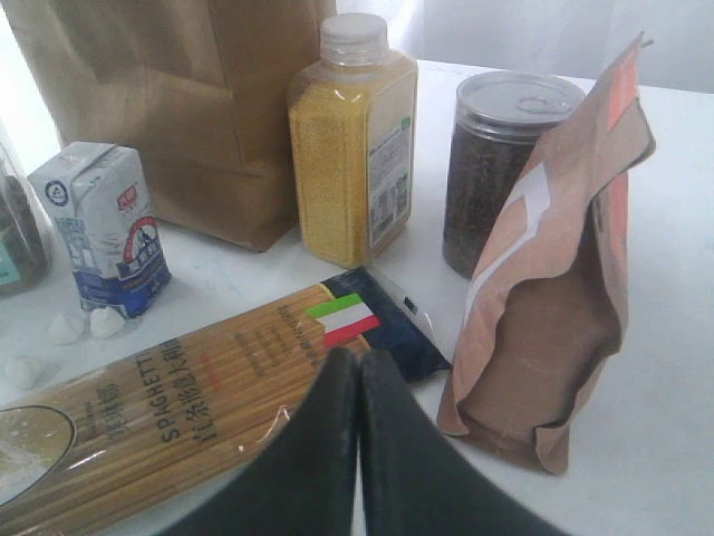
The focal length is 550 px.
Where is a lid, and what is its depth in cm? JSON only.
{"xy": [353, 38], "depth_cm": 31.2}
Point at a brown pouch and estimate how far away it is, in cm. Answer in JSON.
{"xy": [547, 307], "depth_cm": 22.0}
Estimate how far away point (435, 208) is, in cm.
45.4
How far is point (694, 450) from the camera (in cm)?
27.4
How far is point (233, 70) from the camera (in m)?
0.316
